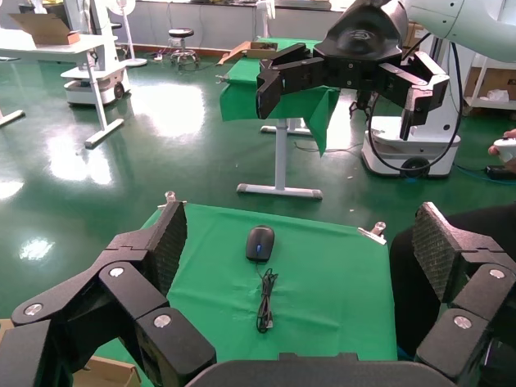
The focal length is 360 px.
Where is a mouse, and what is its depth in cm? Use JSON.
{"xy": [260, 242], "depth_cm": 80.9}
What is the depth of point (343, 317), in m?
0.69
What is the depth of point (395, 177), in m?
2.70
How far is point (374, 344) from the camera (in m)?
0.64
